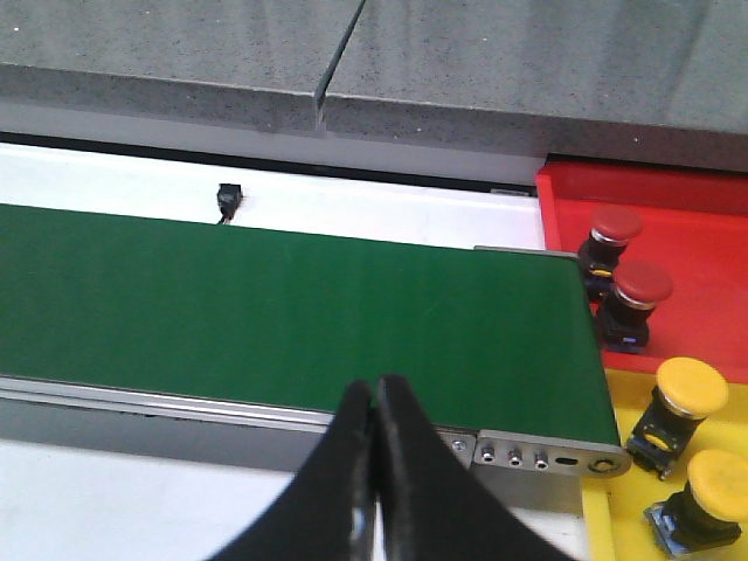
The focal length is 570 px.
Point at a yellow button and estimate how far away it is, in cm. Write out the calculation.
Location: (718, 472)
Edge pixels: (717, 450), (717, 518)
Size in the image = 518 - 450 = 68 px
True size: about 3.4 cm
Distance = focal length * true size / size in the image = 570 * 3.4 / 68 = 28.5 cm
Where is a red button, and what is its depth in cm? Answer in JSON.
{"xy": [643, 281], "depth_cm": 38.2}
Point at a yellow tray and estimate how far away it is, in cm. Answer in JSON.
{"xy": [622, 537], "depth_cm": 33.7}
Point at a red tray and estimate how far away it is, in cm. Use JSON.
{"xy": [694, 210], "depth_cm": 56.4}
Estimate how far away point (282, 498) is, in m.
0.07
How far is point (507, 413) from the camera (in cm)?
31.8
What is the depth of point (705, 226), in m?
0.55
